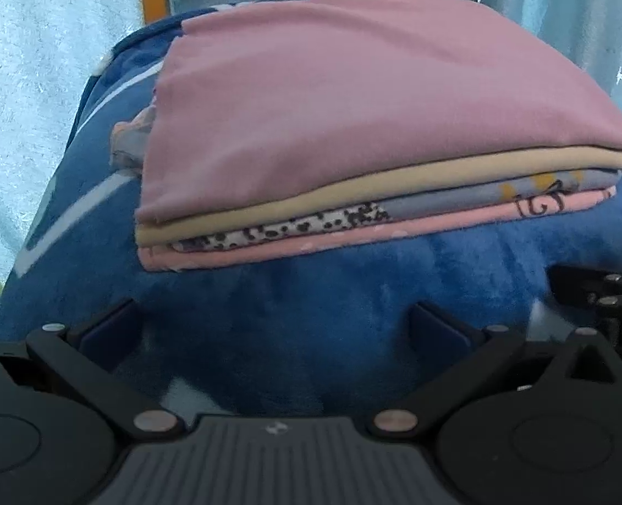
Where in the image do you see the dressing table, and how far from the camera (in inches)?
not in frame
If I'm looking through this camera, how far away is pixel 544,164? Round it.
around 7 inches
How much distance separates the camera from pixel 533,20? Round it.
around 22 inches
